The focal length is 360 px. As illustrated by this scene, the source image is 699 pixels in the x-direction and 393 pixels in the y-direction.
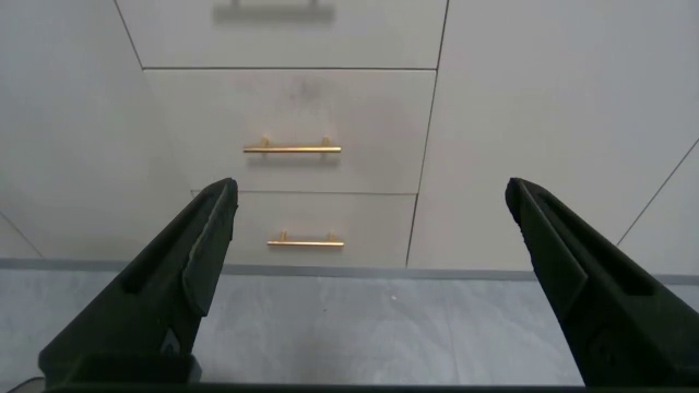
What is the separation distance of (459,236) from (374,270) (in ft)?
0.83

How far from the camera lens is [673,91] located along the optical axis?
461mm

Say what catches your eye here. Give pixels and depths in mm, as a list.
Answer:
- drawers (328, 115): 512 mm

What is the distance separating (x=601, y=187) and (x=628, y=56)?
0.23 metres

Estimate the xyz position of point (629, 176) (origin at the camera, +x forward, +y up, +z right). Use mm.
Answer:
(565, 34, 455)

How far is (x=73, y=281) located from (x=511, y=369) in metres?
1.03

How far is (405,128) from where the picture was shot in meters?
0.52

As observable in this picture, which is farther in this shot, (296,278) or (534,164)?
(296,278)

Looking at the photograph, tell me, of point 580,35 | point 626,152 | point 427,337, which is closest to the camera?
point 580,35

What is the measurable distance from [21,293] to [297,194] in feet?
2.56

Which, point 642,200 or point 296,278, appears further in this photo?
point 296,278

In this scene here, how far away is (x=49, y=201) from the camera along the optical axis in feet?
2.23

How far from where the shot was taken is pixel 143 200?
0.66 m

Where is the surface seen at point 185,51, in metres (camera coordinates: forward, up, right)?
(0.460, 0.189, -0.210)

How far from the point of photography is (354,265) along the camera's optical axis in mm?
758

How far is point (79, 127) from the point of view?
21.77 inches

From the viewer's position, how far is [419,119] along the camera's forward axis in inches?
20.01

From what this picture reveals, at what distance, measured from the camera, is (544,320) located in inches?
30.38
